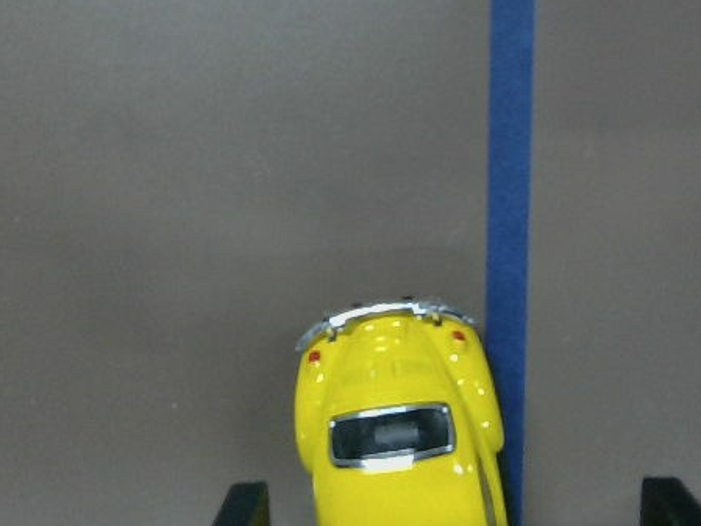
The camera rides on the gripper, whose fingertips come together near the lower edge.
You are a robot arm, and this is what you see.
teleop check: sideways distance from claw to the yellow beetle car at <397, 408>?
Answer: 0.012m to the left.
